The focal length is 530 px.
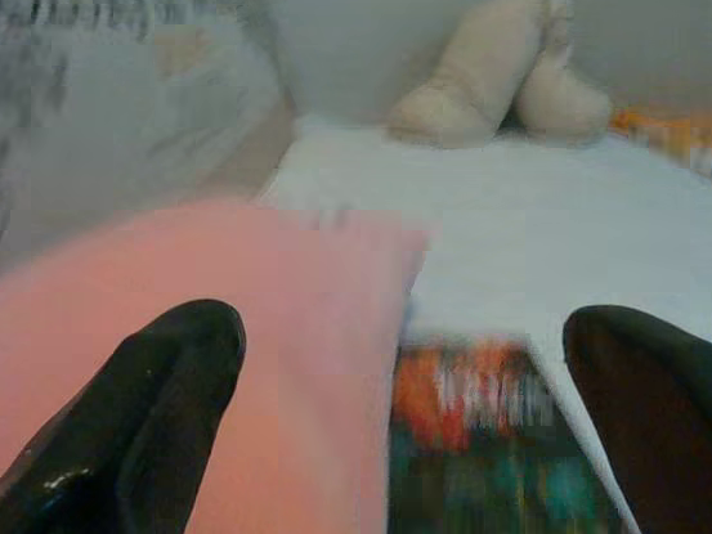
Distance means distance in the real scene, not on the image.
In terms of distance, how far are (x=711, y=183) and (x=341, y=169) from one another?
61.5cm

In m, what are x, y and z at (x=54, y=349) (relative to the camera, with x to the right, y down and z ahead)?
(-0.118, 0.033, 0.210)

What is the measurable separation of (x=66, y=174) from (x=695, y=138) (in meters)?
1.19

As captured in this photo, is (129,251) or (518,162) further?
(518,162)

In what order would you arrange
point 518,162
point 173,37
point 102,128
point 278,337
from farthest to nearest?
point 518,162 > point 173,37 > point 102,128 > point 278,337

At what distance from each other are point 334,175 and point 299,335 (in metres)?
0.67

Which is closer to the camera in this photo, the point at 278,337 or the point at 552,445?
the point at 278,337

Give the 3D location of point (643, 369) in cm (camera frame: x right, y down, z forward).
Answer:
(4.3, 1.5, 7.8)

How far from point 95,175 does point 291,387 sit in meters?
0.34

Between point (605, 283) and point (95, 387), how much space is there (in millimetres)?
583

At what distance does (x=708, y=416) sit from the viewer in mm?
64

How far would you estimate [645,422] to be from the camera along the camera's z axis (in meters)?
0.08

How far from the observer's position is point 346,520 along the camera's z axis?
183mm

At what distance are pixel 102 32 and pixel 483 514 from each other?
510 mm

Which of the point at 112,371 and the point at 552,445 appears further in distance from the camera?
the point at 552,445

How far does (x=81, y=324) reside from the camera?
8.78 inches

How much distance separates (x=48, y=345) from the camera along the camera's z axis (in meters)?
0.21

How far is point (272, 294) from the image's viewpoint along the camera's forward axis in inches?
10.51

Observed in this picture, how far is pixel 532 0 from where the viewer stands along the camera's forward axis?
105.7cm

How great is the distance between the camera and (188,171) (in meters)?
0.65

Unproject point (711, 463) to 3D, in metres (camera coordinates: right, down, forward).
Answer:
(0.043, 0.024, 0.063)

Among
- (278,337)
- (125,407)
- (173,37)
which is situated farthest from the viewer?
(173,37)

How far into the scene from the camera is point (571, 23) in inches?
42.42
